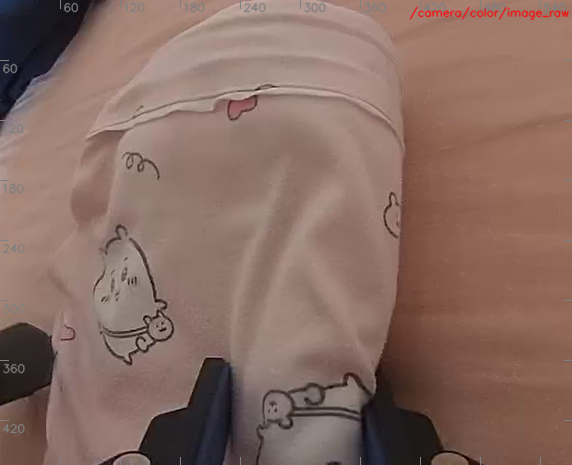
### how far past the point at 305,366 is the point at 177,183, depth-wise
2.5cm

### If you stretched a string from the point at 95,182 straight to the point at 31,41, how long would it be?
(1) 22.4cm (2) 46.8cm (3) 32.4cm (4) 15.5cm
(3)

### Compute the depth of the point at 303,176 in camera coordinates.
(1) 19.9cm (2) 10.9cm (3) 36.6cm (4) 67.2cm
(2)

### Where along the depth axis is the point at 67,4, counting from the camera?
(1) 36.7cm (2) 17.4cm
(1)

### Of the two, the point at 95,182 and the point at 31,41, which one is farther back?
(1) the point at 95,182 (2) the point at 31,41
(2)

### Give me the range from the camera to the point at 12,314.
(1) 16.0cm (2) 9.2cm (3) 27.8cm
(3)

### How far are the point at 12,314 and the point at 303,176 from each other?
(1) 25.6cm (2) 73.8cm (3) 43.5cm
(1)

